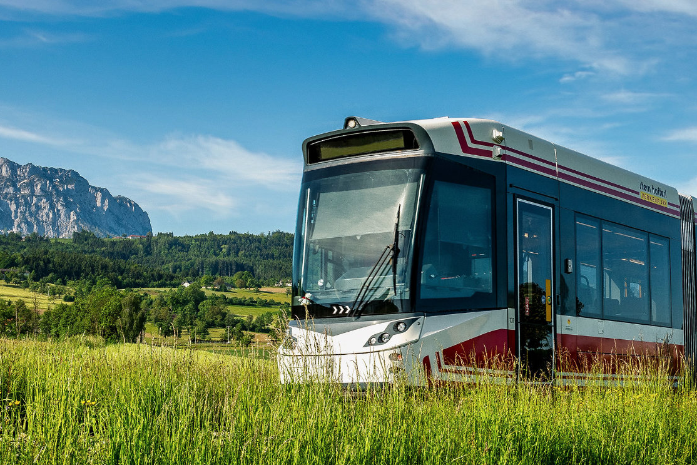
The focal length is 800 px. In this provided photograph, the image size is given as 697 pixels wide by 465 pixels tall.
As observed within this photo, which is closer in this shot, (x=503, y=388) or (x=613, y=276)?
(x=503, y=388)

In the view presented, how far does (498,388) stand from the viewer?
8222 mm

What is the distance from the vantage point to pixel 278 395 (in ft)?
23.9

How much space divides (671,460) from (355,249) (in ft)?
14.5

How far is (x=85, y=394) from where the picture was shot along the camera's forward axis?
7.60 m

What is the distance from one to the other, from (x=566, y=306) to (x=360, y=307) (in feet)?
9.85

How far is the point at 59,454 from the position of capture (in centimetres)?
555

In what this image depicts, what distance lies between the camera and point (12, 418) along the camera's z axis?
264 inches

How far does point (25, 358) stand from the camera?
11.2 meters

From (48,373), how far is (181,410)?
9.20 feet

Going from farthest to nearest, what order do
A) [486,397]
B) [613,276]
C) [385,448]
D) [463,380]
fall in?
1. [613,276]
2. [463,380]
3. [486,397]
4. [385,448]

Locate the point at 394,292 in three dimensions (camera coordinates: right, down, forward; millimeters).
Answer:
(547, 695, 9141)

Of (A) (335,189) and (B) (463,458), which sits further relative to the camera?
(A) (335,189)

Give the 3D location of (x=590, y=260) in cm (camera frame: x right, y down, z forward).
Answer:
(348, 39, 1106)

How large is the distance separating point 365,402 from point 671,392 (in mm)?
4498

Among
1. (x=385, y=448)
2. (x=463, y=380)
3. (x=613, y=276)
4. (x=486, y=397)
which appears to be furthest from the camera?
(x=613, y=276)

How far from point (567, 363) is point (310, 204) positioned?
13.1ft

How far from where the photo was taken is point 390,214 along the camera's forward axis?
9.49 m

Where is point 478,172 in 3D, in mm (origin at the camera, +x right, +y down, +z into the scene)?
(1624, -737, 9756)

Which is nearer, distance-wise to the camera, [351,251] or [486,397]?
[486,397]

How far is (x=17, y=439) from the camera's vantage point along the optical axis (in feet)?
18.5

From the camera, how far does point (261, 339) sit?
8.76 meters

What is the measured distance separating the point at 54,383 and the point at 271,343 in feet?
6.96
